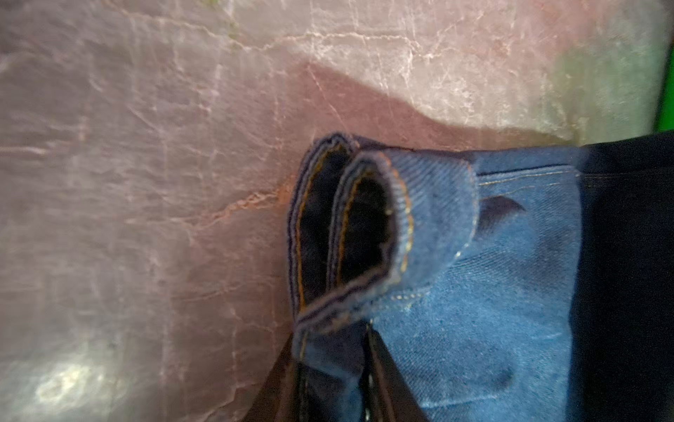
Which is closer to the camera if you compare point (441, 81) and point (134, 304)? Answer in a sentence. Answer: When point (441, 81) and point (134, 304) are compared by distance to the camera, the closer is point (134, 304).
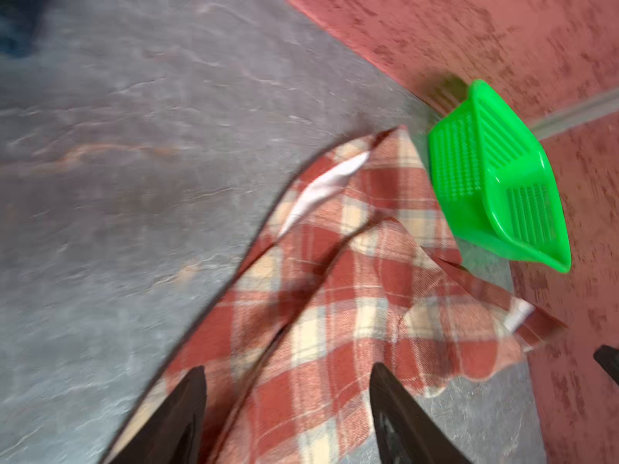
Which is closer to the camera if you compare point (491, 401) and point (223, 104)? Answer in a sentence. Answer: When point (491, 401) and point (223, 104) are compared by distance to the camera, the closer is point (223, 104).
